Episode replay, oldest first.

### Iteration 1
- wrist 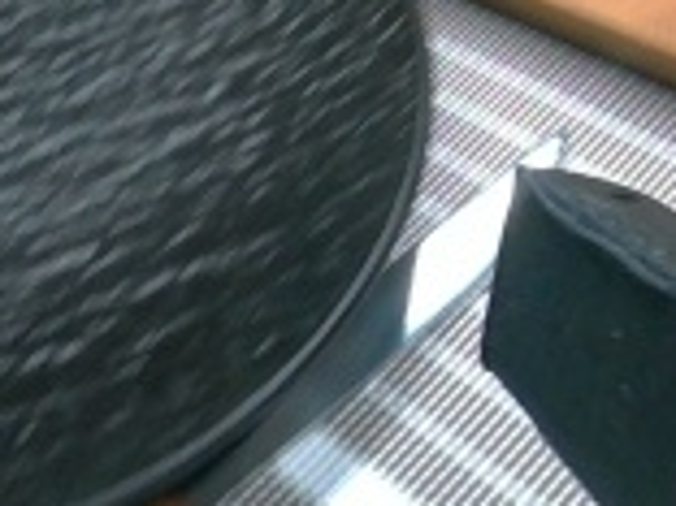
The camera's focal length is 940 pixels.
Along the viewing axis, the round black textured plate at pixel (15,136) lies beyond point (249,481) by 3.7 cm.
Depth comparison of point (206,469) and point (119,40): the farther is point (119,40).
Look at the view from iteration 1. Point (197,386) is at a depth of 15.3 cm.
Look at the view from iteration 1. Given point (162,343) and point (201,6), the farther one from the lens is point (201,6).

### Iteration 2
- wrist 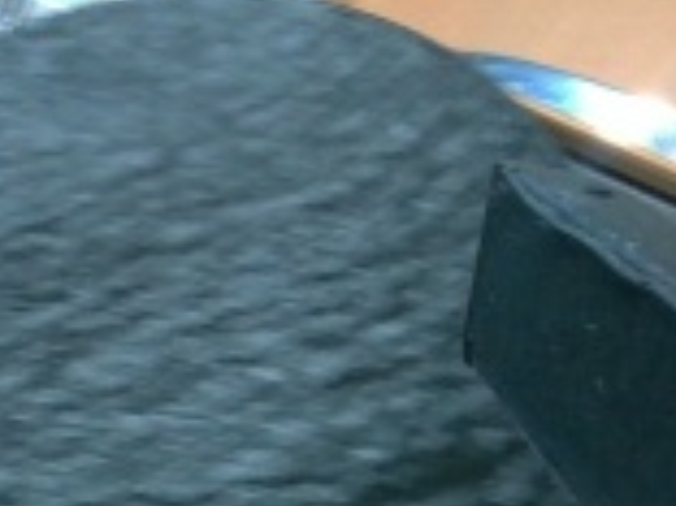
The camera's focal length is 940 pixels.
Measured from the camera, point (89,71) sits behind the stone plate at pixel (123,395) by 5.1 cm.
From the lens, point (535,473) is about 16.2 cm away.

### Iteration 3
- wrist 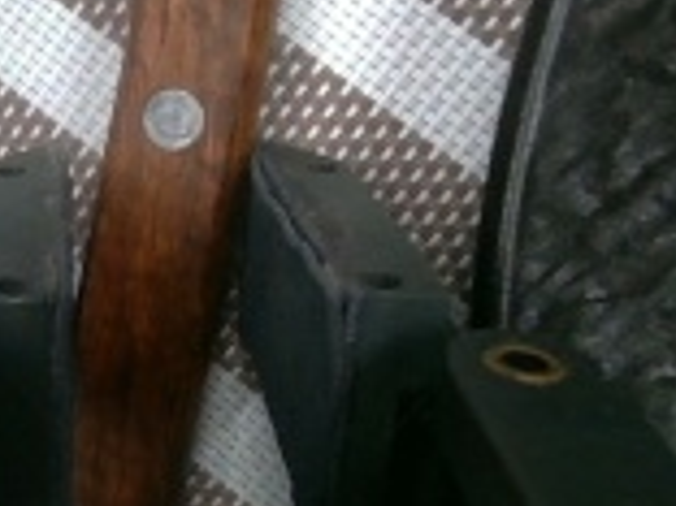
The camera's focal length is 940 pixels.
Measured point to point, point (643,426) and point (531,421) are 0.7 cm apart.

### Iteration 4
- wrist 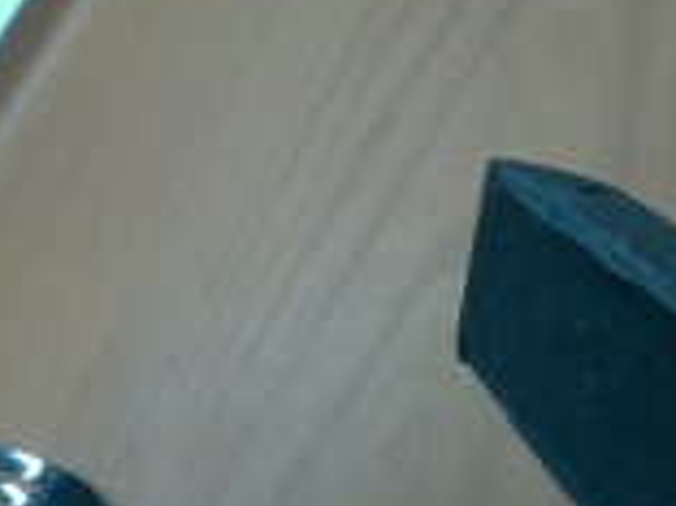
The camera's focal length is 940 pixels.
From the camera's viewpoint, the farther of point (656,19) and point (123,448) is point (656,19).
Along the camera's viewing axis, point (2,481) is 18.1 cm out.
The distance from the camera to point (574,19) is 21.4 cm.
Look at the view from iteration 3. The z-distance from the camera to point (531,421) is 6.9 cm.
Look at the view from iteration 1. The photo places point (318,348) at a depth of 15.5 cm.
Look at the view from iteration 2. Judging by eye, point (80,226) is 21.7 cm from the camera.
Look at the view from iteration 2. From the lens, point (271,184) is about 21.6 cm away.
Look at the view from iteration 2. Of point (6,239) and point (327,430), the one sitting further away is point (6,239).
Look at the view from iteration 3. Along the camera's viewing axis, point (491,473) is 6.6 cm out.
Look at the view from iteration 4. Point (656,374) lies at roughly 8.8 cm from the camera.
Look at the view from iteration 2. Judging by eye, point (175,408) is 18.7 cm from the camera.
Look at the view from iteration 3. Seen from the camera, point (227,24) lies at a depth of 9.1 cm.
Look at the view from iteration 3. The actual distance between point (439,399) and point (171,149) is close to 3.7 cm.
